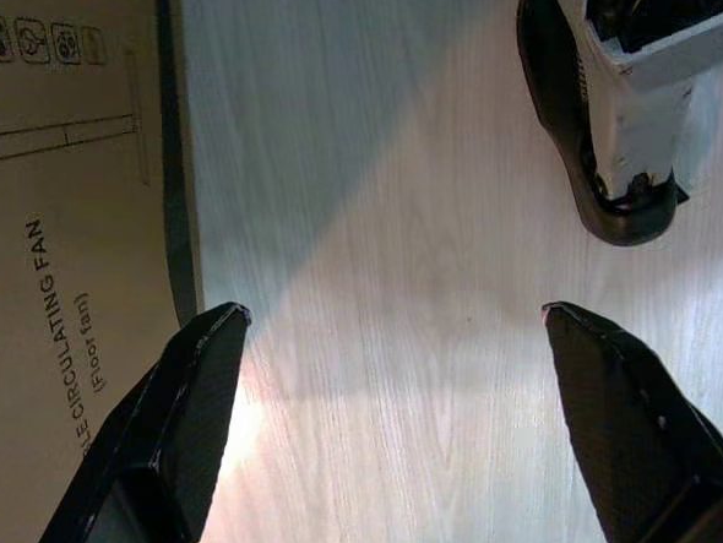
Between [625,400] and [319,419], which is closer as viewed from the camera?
[625,400]

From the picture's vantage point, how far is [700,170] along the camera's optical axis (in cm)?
37.3

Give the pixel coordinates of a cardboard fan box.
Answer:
(52, 259)

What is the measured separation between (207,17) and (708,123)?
373 mm

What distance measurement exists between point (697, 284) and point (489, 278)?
6.83 inches

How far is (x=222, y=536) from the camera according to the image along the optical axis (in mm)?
577

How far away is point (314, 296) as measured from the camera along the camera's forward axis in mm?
448

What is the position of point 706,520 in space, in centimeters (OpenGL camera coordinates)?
(4.6, -3.3, -6.6)

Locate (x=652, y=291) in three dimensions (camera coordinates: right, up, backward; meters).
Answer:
(0.249, -0.017, -0.423)

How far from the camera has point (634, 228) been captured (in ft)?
1.167

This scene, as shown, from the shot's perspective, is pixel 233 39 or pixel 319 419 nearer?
pixel 233 39

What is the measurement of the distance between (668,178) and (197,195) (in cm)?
35.5

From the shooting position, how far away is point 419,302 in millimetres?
447

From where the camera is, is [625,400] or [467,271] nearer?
[625,400]

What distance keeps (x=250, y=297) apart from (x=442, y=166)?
204 millimetres

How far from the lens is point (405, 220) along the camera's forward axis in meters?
0.411

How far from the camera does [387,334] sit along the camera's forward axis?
0.463 meters

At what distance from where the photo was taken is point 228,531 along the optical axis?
57.2 cm
